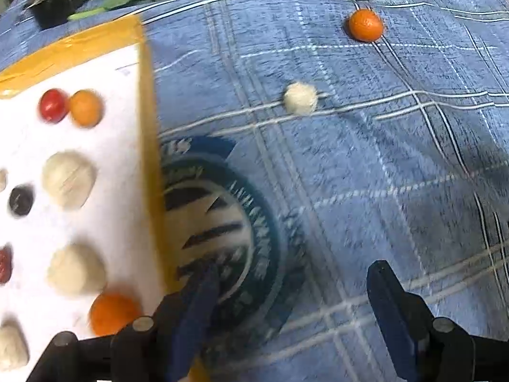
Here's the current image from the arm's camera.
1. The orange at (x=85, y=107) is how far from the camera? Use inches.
6.9 in.
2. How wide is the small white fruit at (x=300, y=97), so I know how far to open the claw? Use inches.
1.0 in.
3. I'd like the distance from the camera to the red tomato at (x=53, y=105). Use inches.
7.0 in.
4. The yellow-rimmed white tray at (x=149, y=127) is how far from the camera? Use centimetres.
18.2 cm.
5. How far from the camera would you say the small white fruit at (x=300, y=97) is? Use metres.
0.207 m.
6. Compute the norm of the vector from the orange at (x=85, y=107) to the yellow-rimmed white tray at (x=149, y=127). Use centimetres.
6.1 cm.
